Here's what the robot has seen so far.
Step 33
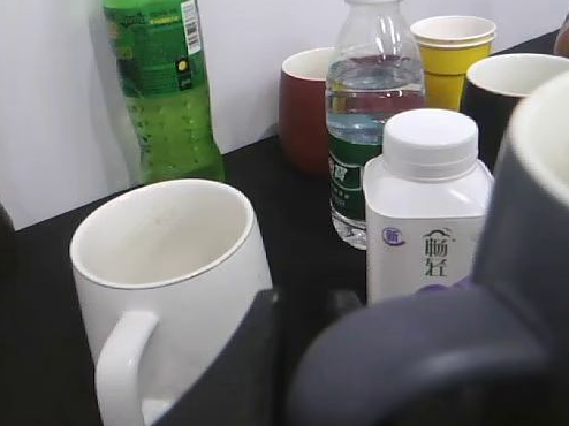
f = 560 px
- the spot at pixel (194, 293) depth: 9 inches
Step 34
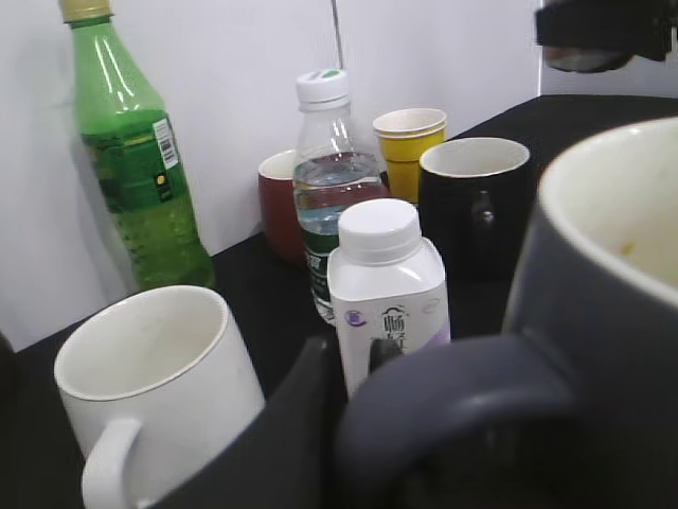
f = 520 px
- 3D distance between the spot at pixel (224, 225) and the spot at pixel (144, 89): 6 inches
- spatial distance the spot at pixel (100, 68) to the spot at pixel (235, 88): 6 inches
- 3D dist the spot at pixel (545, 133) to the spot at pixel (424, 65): 7 inches
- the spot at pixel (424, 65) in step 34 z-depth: 25 inches
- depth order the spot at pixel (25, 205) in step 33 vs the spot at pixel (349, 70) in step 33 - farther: the spot at pixel (25, 205) in step 33
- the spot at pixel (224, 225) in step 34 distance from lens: 19 inches
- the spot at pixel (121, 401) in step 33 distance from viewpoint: 8 inches
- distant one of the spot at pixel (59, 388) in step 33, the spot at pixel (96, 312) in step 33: the spot at pixel (59, 388) in step 33
